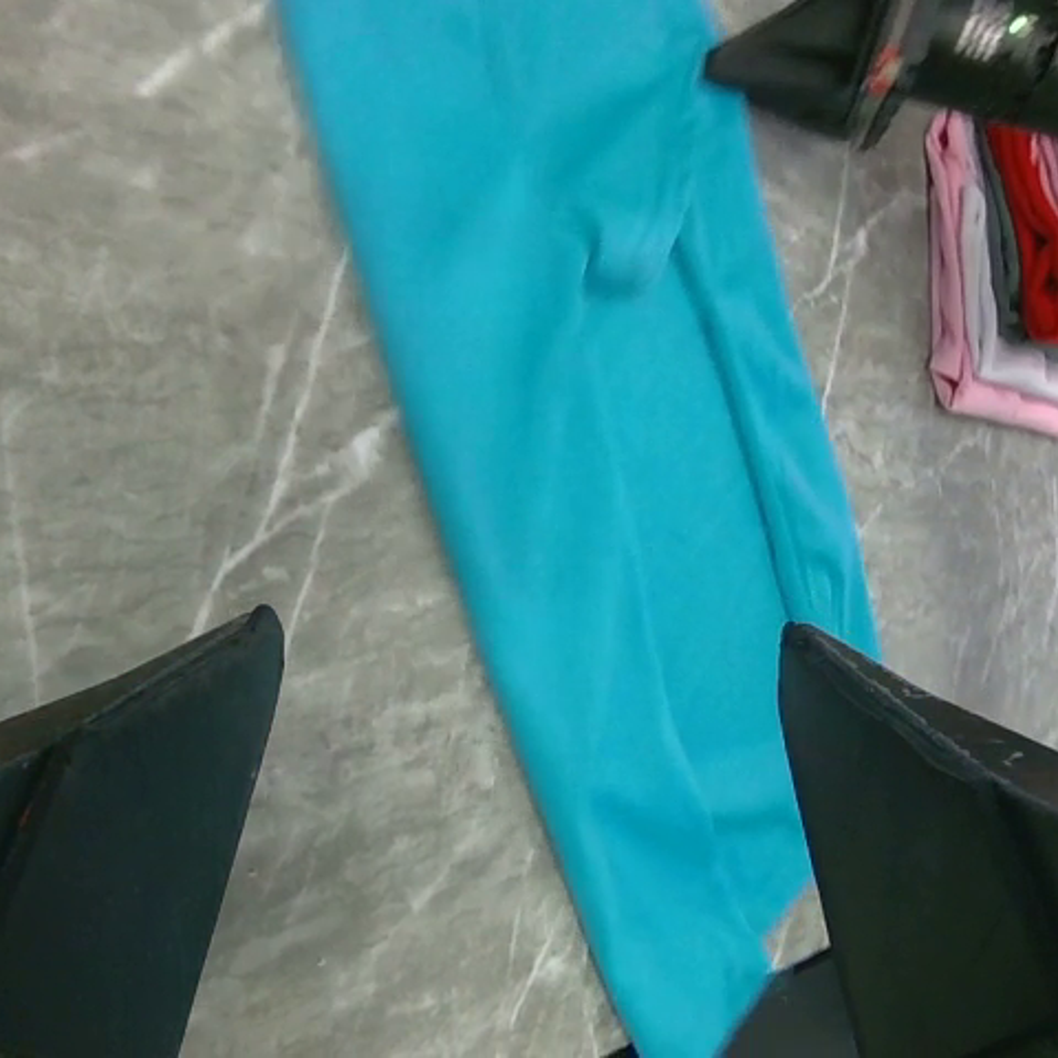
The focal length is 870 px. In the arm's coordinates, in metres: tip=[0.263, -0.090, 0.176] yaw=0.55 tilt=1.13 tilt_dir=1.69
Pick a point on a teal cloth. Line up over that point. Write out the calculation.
Teal cloth: at (543, 177)
Spot straight below the gripper: (198, 619)
Gap right in the picture ≈ 0.128 m
Gap up in the picture ≈ 0.186 m
Picture right, in the arm's axes = (cos(yaw), sin(yaw)) = (cos(0.55), sin(0.55)) = (0.853, 0.523)
Picture up, in the arm's axes = (-sin(yaw), cos(yaw)) = (-0.523, 0.853)
Move = gap right · picture right + gap up · picture up = 0.128 · (0.853, 0.523) + 0.186 · (-0.523, 0.853) = (0.012, 0.226) m
Goal = tip + move = (0.263, -0.090) + (0.012, 0.226) = (0.275, 0.136) m
Distance to move = √(0.012² + 0.226²) = 0.226 m
Lined up to begin with (within 0.02 m)? 0.226 ≥ 0.02, so no
